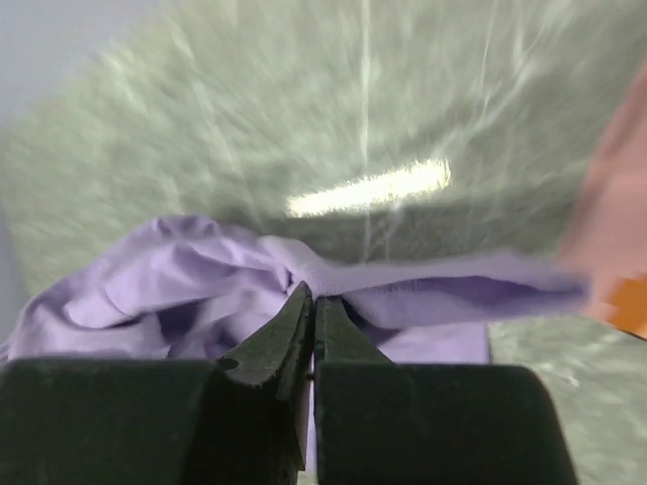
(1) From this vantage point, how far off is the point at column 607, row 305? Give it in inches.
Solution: about 9.8 inches
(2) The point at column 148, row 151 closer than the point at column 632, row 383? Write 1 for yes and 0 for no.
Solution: 0
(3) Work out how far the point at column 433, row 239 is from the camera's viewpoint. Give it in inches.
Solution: about 12.9 inches
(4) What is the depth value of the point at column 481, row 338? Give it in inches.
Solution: about 12.5 inches
